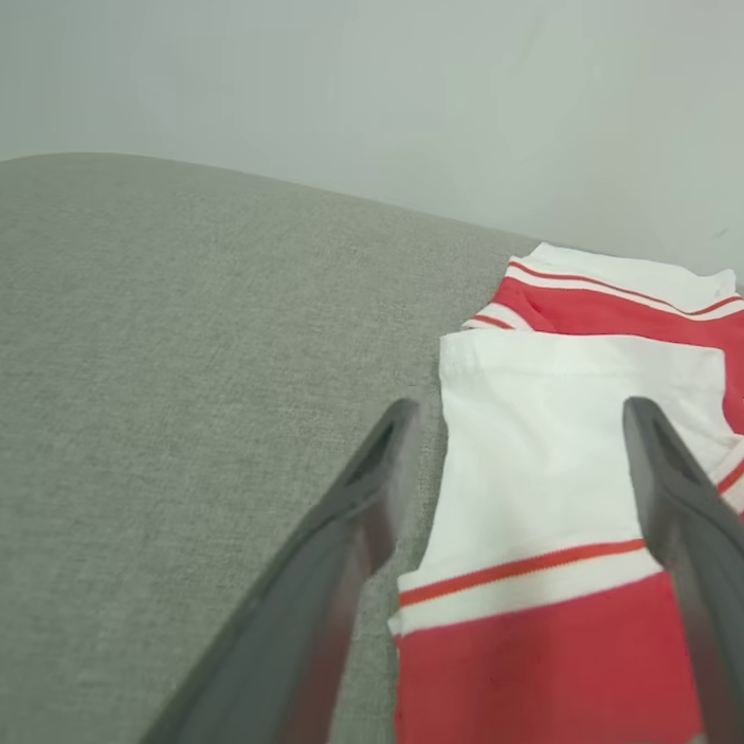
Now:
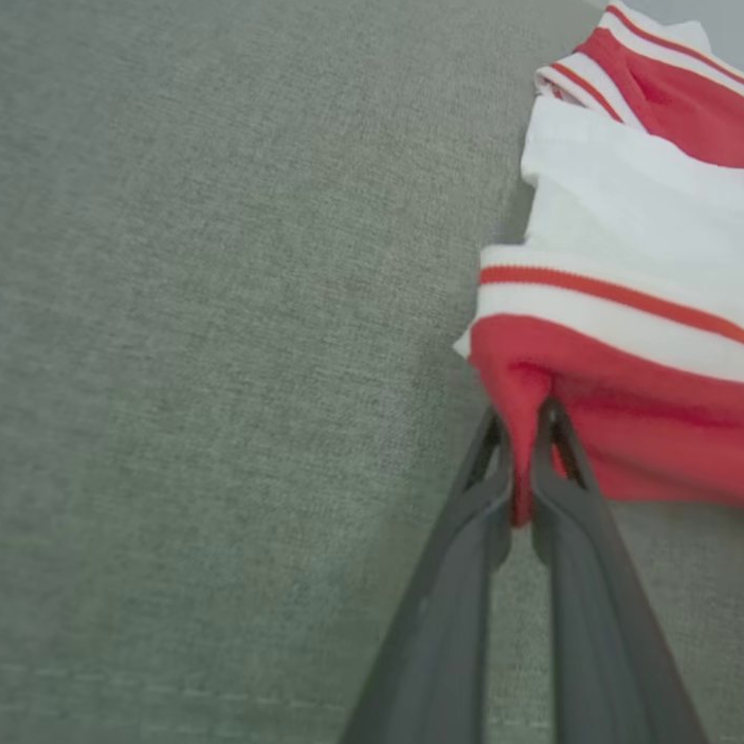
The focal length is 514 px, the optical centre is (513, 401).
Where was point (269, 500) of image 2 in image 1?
out of view
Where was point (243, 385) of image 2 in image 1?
out of view
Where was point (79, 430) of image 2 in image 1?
out of view
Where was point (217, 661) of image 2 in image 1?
out of view
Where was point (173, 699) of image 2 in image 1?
out of view
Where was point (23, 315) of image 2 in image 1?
out of view
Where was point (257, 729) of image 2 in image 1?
out of view
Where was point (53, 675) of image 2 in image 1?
out of view
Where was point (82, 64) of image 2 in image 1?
out of view
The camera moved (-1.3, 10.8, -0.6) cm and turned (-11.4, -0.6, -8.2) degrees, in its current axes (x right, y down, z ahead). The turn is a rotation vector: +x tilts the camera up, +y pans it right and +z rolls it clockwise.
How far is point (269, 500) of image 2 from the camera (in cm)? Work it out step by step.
In image 1: out of view, so can't triangulate
Depth by eye ≈ 10.2 cm
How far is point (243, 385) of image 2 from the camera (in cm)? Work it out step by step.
In image 1: out of view, so can't triangulate
Depth by eye ≈ 10.8 cm
